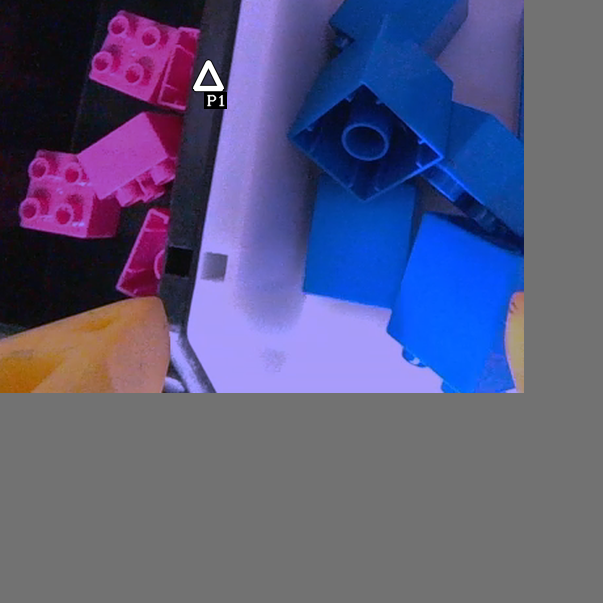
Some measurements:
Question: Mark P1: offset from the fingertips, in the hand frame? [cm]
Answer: 3.3 centimeters to the left, 2.8 centimeters up and 5.7 centimeters forward.

